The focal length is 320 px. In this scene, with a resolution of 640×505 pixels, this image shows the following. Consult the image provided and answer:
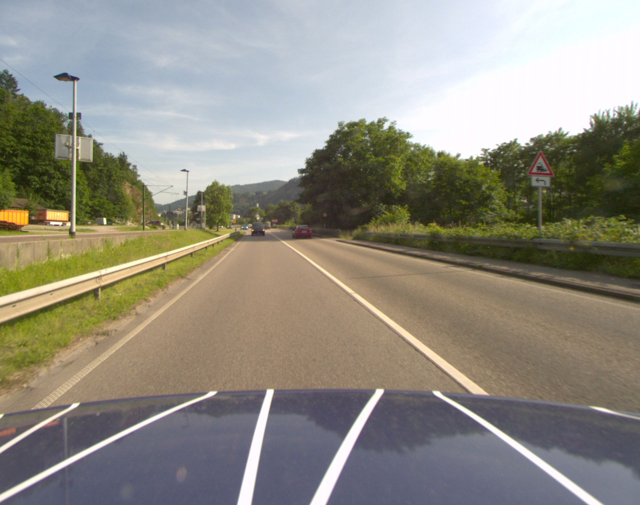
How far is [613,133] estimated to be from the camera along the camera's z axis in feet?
167

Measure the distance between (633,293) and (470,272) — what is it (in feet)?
11.9

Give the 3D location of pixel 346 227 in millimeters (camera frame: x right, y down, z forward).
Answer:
(2750, -2987, 38583)

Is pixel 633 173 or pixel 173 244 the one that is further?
pixel 633 173

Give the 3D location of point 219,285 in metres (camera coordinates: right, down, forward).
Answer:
(-2.89, 0.92, 8.87)

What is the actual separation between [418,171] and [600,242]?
33.0 metres

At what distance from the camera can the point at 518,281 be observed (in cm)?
885

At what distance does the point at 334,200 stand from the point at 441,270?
30411mm

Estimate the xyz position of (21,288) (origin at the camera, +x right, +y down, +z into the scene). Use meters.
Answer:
(-5.16, 0.64, 4.91)

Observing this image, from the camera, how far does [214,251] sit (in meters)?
17.0

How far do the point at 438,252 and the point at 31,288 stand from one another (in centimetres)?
1460

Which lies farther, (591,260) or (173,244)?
(173,244)

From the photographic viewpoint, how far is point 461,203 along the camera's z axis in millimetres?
39822

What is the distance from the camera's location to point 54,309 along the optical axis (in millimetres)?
4117

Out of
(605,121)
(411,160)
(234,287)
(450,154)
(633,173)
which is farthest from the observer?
(605,121)

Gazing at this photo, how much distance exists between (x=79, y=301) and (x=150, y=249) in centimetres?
776

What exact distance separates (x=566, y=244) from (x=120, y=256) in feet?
39.4

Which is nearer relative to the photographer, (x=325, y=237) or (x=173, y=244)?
(x=173, y=244)

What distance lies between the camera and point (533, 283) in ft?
27.9

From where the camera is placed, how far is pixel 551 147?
55.9 meters

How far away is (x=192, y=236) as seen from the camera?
21342 mm

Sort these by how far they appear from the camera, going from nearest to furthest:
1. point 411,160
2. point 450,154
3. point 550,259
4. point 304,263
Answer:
point 550,259
point 304,263
point 411,160
point 450,154

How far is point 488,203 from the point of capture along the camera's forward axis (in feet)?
119
